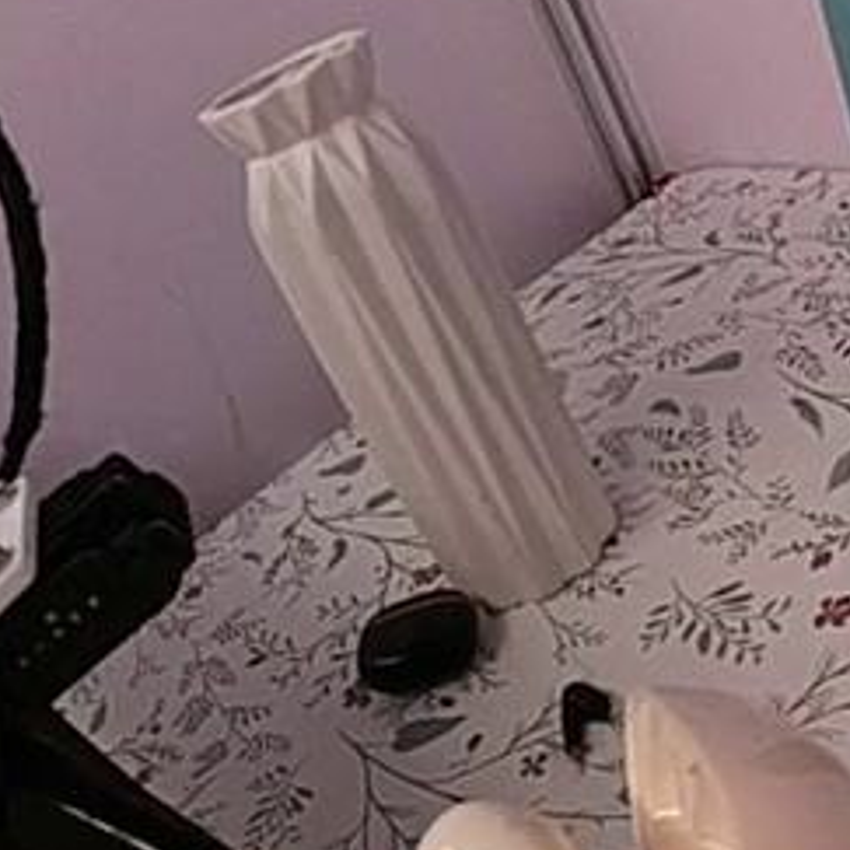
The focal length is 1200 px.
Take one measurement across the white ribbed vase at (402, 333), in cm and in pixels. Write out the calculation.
Actual size ≈ 7.6 cm
Opposite edges: (329, 373), (502, 280)
Size in the image = √((502 − 329)² + (373 − 280)²) = 196 px
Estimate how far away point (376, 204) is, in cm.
41.5
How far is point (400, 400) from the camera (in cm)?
45.5
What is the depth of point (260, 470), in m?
0.788
